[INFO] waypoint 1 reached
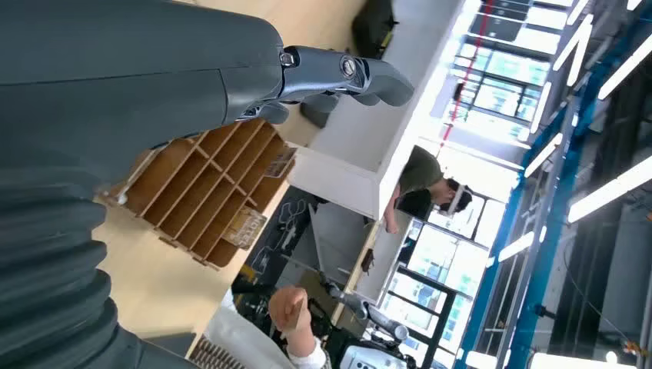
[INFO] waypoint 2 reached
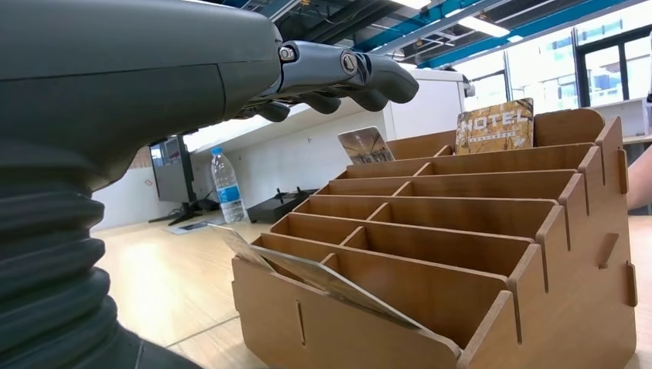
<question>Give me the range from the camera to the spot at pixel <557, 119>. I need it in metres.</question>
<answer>0.18 metres, roughly.</answer>
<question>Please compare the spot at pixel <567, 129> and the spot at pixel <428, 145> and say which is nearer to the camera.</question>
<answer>The spot at pixel <567, 129> is in front.</answer>
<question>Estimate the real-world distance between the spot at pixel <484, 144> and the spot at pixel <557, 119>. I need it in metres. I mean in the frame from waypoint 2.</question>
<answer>About 0.04 metres.</answer>
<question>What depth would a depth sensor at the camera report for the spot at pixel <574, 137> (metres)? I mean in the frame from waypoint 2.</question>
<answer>About 0.18 metres.</answer>
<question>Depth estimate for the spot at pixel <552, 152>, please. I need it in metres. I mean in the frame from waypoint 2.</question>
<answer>It's about 0.16 metres away.</answer>
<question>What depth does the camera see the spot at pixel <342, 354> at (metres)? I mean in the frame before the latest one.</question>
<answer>Looks like 1.89 metres.</answer>
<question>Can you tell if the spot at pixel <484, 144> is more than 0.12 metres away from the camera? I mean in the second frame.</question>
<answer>Yes</answer>
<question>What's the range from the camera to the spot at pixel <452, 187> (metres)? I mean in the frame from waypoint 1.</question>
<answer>2.35 metres or so.</answer>
